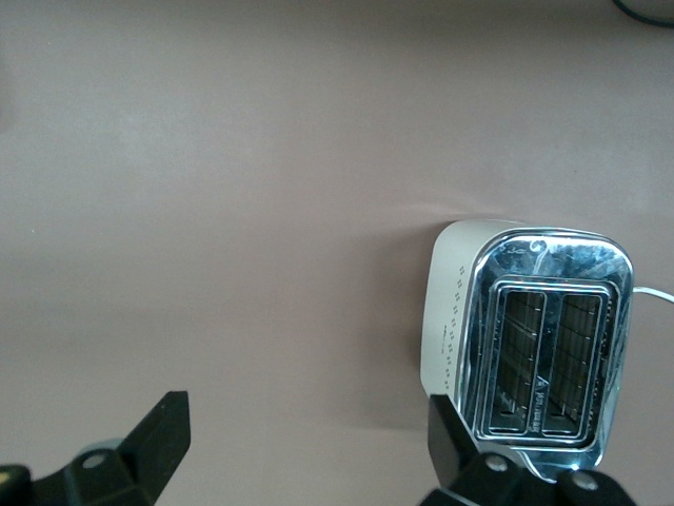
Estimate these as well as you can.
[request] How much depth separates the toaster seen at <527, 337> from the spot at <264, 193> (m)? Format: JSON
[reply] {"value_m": 0.143}
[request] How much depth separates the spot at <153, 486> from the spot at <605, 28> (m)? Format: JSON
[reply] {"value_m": 0.389}
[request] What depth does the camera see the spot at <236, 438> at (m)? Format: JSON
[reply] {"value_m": 0.573}
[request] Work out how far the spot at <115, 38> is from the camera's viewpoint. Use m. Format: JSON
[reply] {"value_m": 0.500}
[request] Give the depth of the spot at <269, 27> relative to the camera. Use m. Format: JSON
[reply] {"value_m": 0.502}
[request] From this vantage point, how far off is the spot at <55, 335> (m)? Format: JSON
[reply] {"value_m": 0.548}
